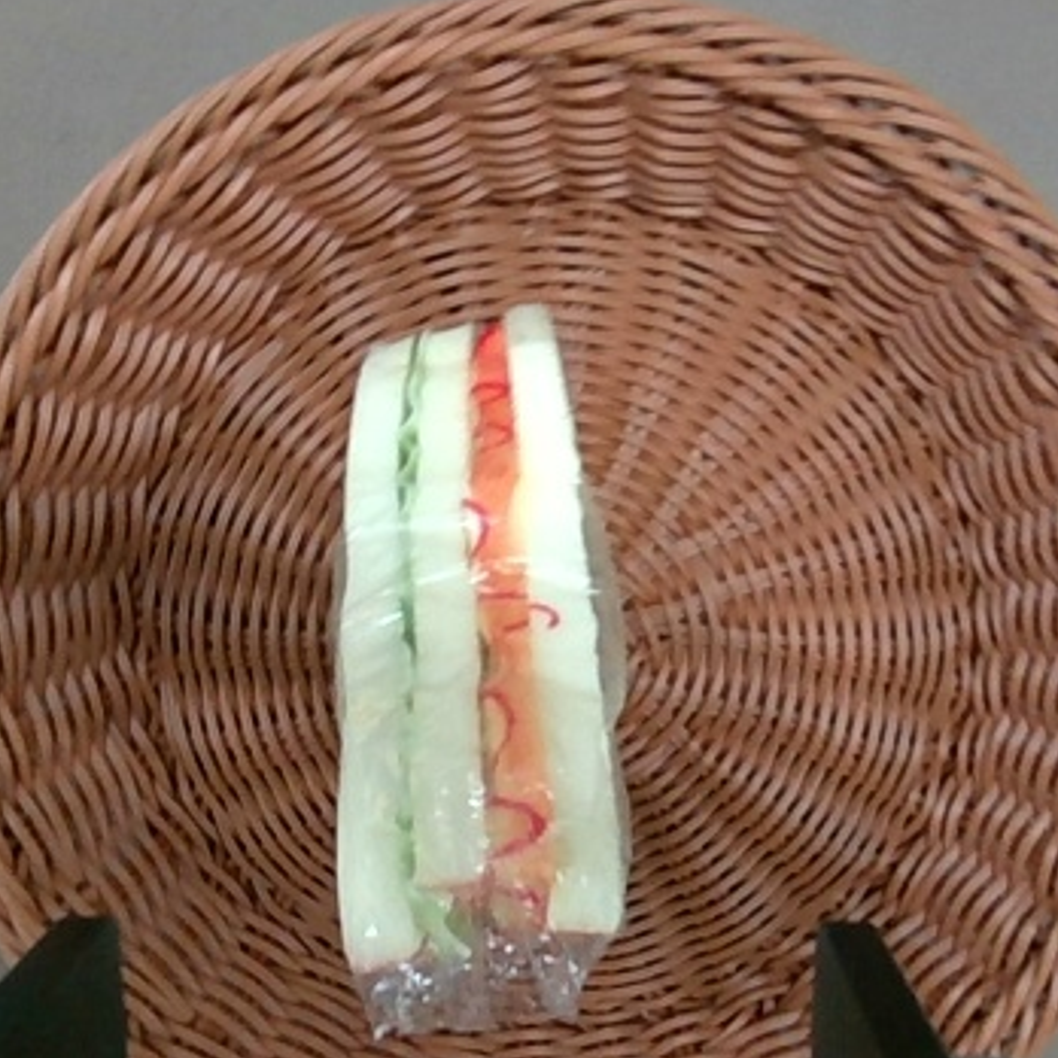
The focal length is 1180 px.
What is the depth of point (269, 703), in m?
0.310
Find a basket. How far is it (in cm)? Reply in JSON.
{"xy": [895, 579], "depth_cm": 30.3}
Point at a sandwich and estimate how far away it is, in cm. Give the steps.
Position in the image: (478, 667)
Edges: (338, 670), (621, 670)
Apparent span = 621 − 338 = 283 px
Real span ≈ 5.5 cm
Distance from the camera = focal length × real span ÷ apparent span = 1180 × 5.5 ÷ 283 = 22.9 cm
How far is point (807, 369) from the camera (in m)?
0.297
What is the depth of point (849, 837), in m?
0.314
